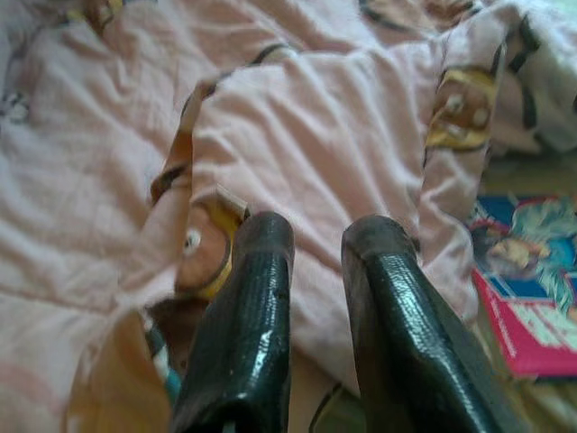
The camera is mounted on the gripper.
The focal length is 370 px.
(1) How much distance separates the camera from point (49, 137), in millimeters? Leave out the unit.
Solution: 299
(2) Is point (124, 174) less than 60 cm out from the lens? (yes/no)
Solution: Yes
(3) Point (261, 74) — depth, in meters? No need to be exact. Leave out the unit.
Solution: 0.27
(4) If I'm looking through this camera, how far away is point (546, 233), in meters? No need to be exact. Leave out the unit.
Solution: 0.31
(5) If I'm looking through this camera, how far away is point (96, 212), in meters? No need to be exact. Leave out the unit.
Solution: 0.26
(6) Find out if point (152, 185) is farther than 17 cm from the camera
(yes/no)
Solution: Yes
